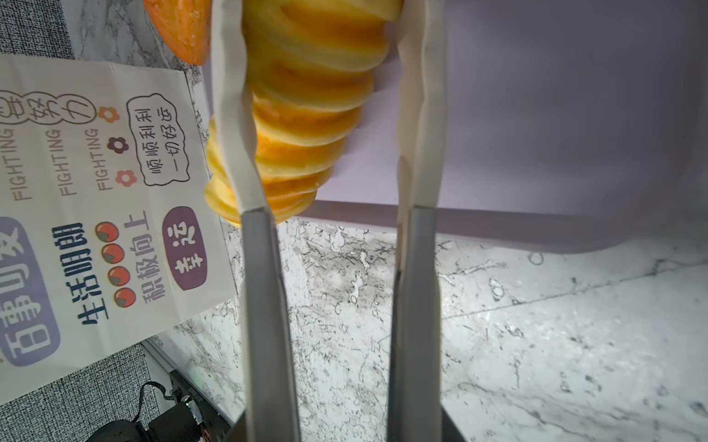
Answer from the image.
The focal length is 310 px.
The spot at x=659, y=31 lies at roughly 92mm from the camera.
Along the camera's viewing axis, the spot at x=456, y=391 is 168mm out.
Checking the spot at x=487, y=429 against the spot at x=16, y=142, the one with less depth is the spot at x=487, y=429.
The z-distance from the camera to the spot at x=299, y=310 is 248mm.
Of the spot at x=209, y=331 and the spot at x=176, y=395, the more distant from the viewpoint is the spot at x=176, y=395.
